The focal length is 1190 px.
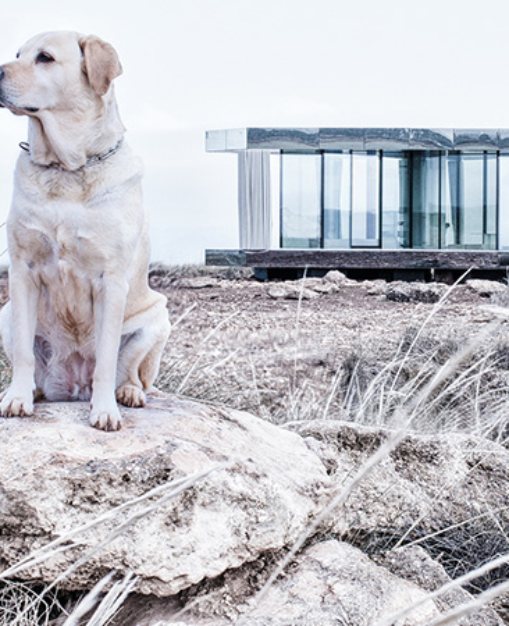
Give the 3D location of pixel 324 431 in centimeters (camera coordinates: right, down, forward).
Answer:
(25, 42, 412)

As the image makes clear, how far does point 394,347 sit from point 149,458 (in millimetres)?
5090

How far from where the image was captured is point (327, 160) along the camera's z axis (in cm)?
2217

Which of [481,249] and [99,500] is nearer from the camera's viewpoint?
[99,500]

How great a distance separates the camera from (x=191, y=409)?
11.9 ft

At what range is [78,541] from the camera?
2953 millimetres

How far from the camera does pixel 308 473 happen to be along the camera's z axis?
11.7ft

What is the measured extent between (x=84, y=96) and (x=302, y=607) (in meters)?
1.51

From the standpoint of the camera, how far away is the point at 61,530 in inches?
121

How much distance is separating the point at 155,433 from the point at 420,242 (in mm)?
19390

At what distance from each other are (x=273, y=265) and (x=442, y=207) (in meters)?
3.64

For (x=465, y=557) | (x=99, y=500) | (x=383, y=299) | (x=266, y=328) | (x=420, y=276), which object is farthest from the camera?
(x=420, y=276)

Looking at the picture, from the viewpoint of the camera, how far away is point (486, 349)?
6.46 metres

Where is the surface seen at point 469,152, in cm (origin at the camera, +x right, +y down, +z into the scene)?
(402, -300, 2219)

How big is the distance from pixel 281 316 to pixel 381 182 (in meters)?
11.5

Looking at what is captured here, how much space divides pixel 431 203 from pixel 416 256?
1699mm

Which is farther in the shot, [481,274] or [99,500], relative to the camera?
[481,274]

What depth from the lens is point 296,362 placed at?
7.59 m

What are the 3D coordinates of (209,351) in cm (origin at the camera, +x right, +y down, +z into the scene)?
(-30, 26, 798)

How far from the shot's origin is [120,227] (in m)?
3.33

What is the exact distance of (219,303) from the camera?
43.0 ft

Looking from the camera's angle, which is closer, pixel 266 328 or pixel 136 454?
pixel 136 454

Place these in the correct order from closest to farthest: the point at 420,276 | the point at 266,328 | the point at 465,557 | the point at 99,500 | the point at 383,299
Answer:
the point at 99,500 < the point at 465,557 < the point at 266,328 < the point at 383,299 < the point at 420,276
